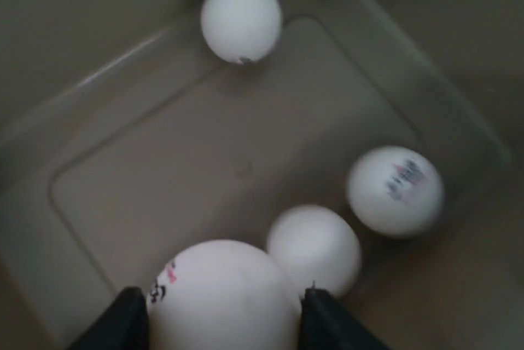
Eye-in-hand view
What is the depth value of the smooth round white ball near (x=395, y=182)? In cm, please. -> Roughly 22.4 centimetres.
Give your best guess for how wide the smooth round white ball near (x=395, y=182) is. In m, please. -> 0.044 metres, roughly.
